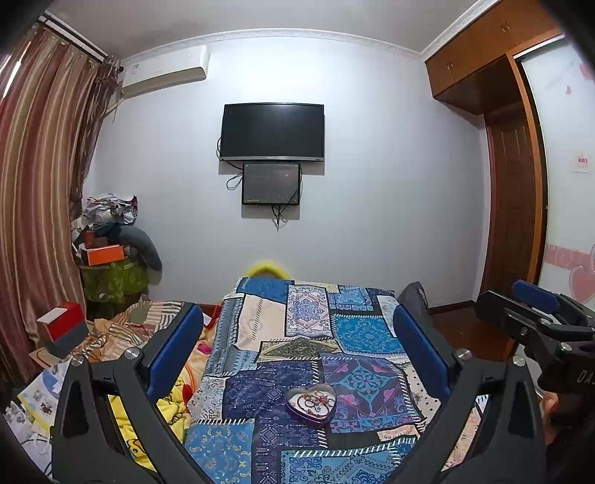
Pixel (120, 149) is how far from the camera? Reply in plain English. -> Looks like 1.43 m.
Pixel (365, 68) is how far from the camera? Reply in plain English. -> Looks like 1.48 m.
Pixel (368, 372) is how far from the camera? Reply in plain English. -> Looks like 0.46 m.
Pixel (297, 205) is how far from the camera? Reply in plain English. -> Looks like 1.62 m.
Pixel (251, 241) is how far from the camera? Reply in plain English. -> Looks like 1.64 m.
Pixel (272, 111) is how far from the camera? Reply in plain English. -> Looks like 1.44 m.
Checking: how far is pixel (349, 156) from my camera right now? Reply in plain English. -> That's 1.59 m.
